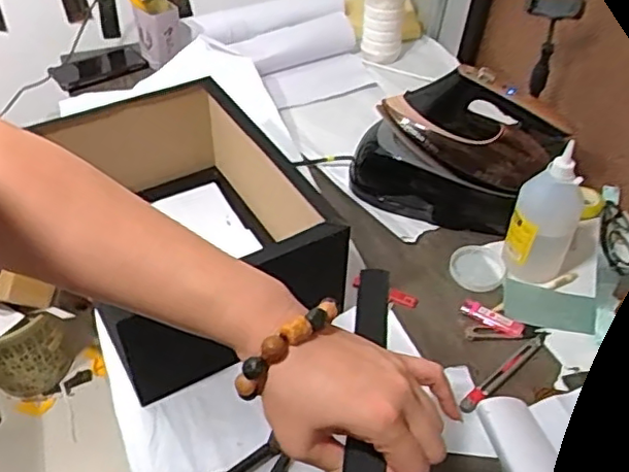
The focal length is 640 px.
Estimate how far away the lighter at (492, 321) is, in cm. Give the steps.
Edges: (461, 305), (522, 335)
Actual size across the view ≈ 8.3 cm
Size in the image = √((522 − 461)² + (335 − 305)²) = 68 px
Depth = focal length × actual size / size in the image = 640 × 8.3 / 68 = 78.1 cm
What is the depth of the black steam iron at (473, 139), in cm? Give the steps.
Edges: (376, 106), (519, 192)
Actual size across the view ≈ 22.9 cm
Size in the image = √((519 − 376)² + (192 − 106)²) = 167 px
Depth = focal length × actual size / size in the image = 640 × 22.9 / 167 = 87.8 cm
